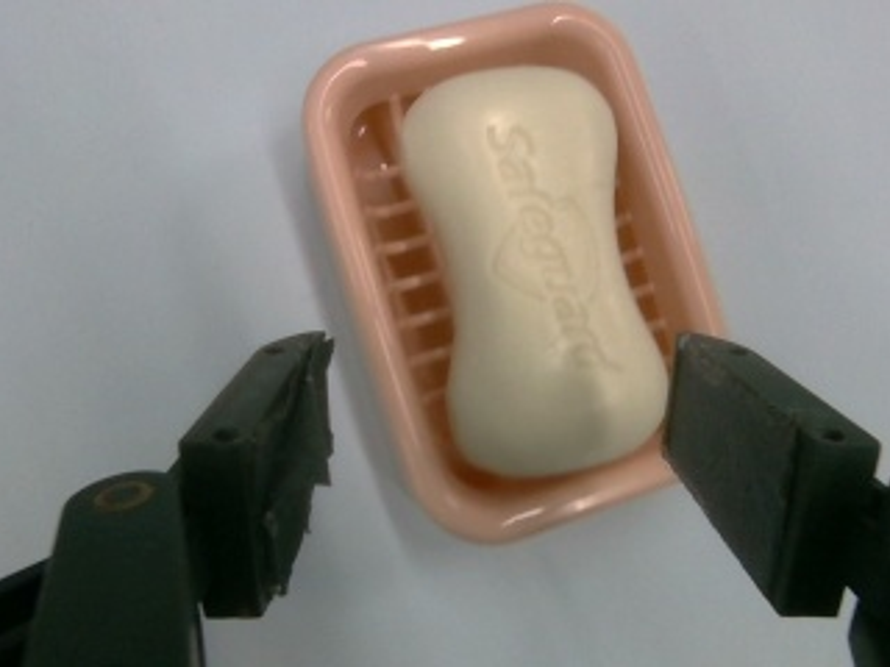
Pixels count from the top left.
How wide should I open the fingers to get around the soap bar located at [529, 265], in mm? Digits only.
40
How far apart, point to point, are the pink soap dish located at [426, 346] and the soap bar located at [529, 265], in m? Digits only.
0.033
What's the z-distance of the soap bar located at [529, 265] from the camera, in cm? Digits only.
13.2
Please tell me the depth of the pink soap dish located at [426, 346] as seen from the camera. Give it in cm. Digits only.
14.8
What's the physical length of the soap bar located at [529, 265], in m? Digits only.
0.093
